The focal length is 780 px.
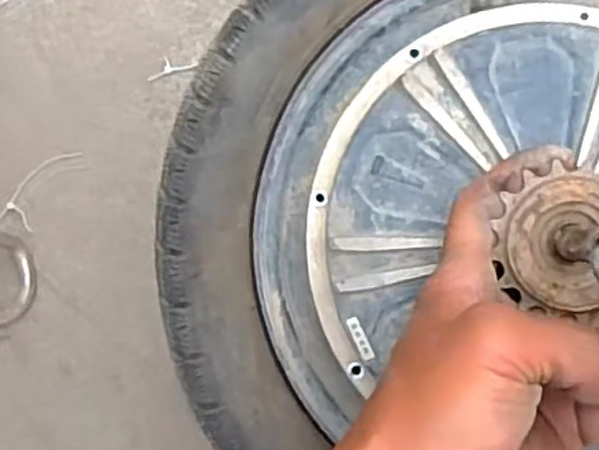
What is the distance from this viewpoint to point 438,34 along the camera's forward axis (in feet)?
1.173

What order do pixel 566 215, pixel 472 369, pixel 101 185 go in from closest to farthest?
pixel 472 369 → pixel 566 215 → pixel 101 185

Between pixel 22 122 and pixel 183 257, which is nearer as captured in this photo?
pixel 183 257

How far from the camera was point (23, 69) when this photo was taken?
0.584 m

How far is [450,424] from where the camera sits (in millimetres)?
240

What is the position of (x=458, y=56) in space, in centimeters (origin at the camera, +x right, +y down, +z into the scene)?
(7.2, -7.6, 34.4)

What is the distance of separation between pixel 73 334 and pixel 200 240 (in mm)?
246

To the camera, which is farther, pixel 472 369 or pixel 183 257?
pixel 183 257

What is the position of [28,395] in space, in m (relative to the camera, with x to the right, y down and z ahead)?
(-0.193, 0.121, 0.574)

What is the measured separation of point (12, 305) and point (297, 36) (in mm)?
330

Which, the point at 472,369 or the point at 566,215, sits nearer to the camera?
the point at 472,369

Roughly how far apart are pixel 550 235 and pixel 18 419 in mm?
418

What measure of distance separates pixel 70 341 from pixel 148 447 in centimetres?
9.4

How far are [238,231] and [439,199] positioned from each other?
9.5cm

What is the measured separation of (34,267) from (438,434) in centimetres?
41.2

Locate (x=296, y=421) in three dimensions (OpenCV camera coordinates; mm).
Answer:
(-1, 90, 367)

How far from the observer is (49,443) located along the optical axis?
572 mm

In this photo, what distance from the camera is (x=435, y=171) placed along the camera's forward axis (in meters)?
0.344

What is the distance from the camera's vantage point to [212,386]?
366mm

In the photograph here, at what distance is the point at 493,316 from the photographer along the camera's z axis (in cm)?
24.7

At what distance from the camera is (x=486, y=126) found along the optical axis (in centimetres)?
33.7

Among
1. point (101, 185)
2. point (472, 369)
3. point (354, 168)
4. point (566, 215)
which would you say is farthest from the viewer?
point (101, 185)

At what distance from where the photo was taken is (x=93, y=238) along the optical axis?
1.864 ft
